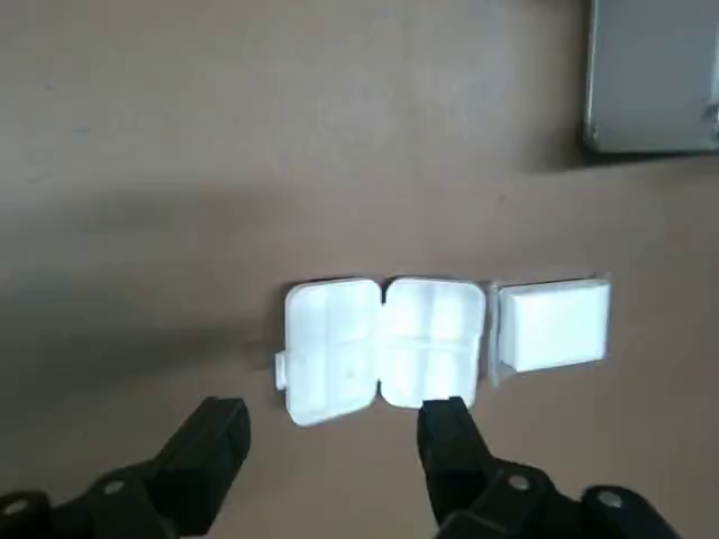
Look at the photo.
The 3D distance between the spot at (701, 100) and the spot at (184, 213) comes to 32.7cm.
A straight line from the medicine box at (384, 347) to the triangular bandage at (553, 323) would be 14.2cm long.
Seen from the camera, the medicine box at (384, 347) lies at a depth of 34.7cm.
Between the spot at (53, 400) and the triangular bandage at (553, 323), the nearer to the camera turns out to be the spot at (53, 400).
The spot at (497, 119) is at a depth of 33.1cm.
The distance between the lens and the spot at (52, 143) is 27.2cm.
